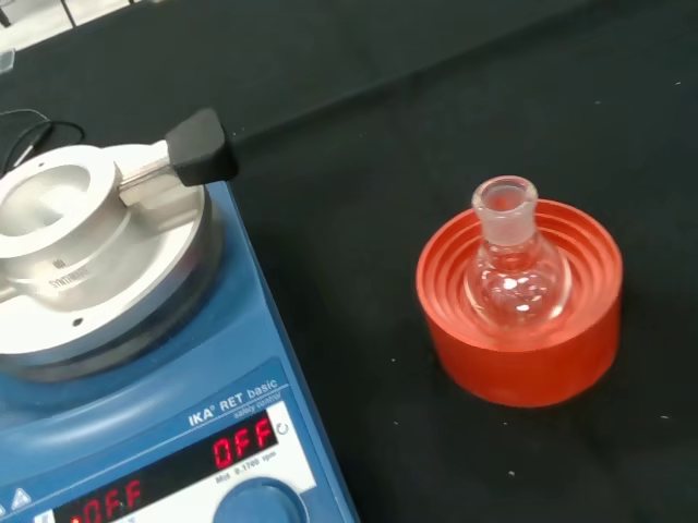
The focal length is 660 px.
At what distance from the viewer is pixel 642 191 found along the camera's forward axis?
0.39 meters

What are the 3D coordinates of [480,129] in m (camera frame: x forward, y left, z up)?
(0.465, -0.089, 0.093)

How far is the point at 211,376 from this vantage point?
31.0 centimetres

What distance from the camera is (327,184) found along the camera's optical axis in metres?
0.47

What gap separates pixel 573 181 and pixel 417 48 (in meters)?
0.20

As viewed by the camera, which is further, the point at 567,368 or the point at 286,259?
the point at 286,259

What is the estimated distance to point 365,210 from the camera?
0.44 metres

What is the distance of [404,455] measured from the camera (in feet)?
1.06

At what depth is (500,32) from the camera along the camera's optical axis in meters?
0.54

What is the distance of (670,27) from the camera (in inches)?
19.18

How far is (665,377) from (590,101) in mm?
215

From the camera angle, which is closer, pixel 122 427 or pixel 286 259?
pixel 122 427

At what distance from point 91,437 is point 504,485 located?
0.617 ft

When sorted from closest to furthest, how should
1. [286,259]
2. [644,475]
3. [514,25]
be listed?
[644,475], [286,259], [514,25]

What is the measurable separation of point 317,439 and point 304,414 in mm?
12

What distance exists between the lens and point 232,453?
0.956 feet

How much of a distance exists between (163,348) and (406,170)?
0.21m

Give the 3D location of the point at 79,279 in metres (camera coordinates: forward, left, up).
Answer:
(0.317, 0.129, -0.008)

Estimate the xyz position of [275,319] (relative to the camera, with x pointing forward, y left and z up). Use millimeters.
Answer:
(327, 38, -28)

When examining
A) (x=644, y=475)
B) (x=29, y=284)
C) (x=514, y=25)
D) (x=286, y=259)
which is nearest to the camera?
(x=644, y=475)

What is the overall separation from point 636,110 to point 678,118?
1.04 inches

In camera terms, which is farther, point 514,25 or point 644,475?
point 514,25

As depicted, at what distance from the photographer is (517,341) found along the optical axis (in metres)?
0.30
